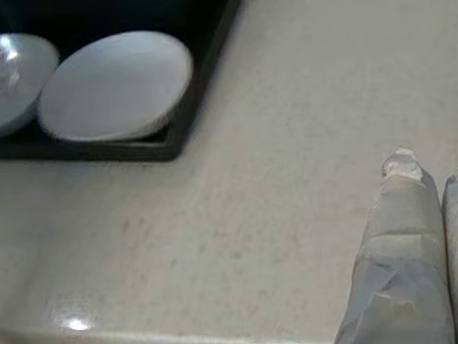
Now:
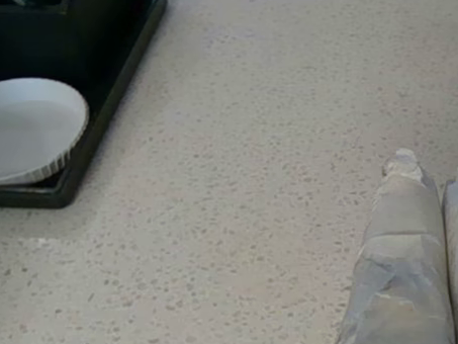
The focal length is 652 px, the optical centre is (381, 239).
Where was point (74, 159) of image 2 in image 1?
[180, 112]
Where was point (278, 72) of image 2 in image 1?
[374, 13]
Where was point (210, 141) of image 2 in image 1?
[309, 89]
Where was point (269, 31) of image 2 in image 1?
out of view
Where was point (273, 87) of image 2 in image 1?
[370, 30]
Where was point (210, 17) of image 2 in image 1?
out of view
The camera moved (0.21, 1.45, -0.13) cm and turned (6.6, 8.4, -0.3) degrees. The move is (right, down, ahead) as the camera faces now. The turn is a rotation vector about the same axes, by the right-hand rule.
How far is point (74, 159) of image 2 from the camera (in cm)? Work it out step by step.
Match in image 1: (180, 112)
Lens distortion: small
Without the rotation = (180, 112) rotated by (-6.6, -8.4, 0.3) degrees = (74, 182)
Shift in y = 182 − 159 = 23 px
Pixels from centre = 182 − 239 = -57 px
Depth = (focal length × move down − pixels from centre × move ahead) / shift = (652 × 1.45 − (-57) × (-0.13)) / 23 = (945.4 − 7.41) / 23 = 937.99 / 23 = 40.8 cm
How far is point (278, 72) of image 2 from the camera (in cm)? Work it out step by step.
Match in image 1: (374, 13)
Lens distortion: small
Without the rotation = (374, 13) rotated by (-6.6, -8.4, 0.3) degrees = (280, 92)
Shift in y = 92 − 72 = 20 px
Pixels from centre = 92 − 239 = -147 px
Depth = (focal length × move down − pixels from centre × move ahead) / shift = (652 × 1.45 − (-147) × (-0.13)) / 20 = (945.4 − 19.11) / 20 = 926.29 / 20 = 46.3 cm
